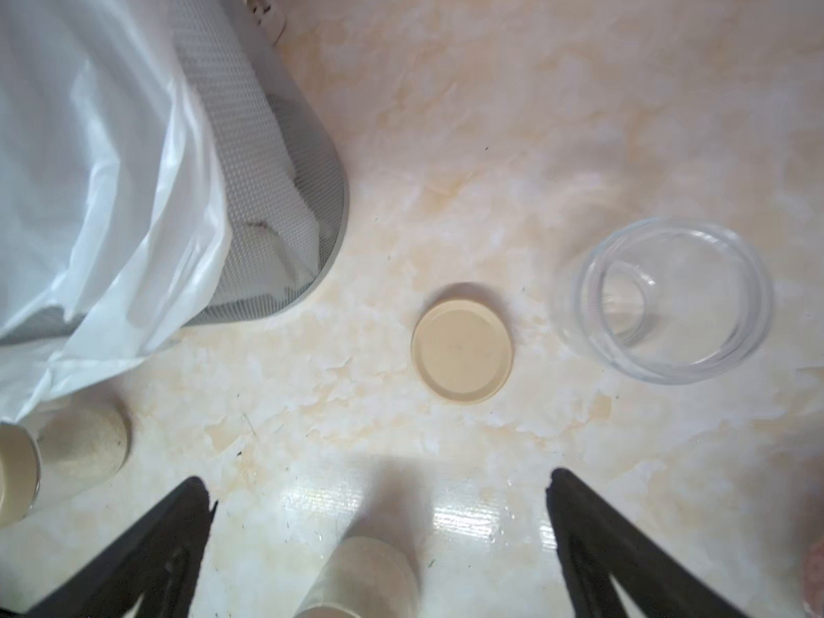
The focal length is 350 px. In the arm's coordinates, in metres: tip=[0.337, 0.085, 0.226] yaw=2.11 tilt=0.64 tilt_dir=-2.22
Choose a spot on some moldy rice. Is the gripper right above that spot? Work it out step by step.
Moldy rice: at (82, 443)
Going straight down, the gripper lands at: (445, 393)
Offset right in the picture ≈ -0.352 m
Offset up in the picture ≈ -0.057 m
Picture right, in the arm's axes = (cos(yaw), sin(yaw)) = (cos(2.11), sin(2.11)) = (-0.513, 0.858)
Picture up, in the arm's axes = (-sin(yaw), cos(yaw)) = (-0.858, -0.513)
Move = offset right · picture right + offset up · picture up = -0.352 · (-0.513, 0.858) + (-0.057) · (-0.858, -0.513) = (0.229, -0.273) m
Target = tip + move = (0.337, 0.085) + (0.229, -0.273) = (0.566, -0.188) m
Length of the move = √(0.229² + (-0.273)²) = 0.356 m
Lined up (within 0.02 m)? 0.356 ≥ 0.02, so no
